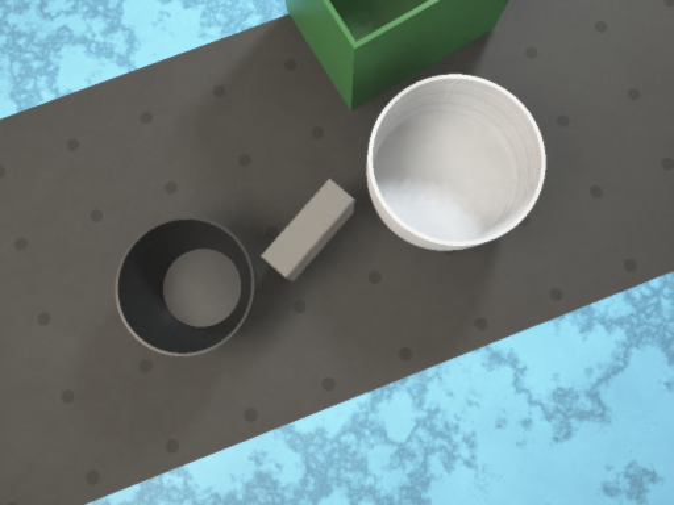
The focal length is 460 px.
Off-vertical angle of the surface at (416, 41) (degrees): 0°
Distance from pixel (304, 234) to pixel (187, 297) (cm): 9.5 cm
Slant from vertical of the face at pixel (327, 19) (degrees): 1°
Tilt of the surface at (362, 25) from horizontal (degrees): 0°
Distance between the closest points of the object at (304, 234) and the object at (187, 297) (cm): 0.7 cm
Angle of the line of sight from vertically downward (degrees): 7°
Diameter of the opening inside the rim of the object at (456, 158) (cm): 9.8 cm
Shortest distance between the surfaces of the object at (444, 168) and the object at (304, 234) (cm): 1.2 cm
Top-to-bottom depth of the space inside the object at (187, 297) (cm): 3.3 cm
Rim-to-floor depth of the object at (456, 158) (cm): 4.2 cm
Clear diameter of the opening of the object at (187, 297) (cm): 7.9 cm
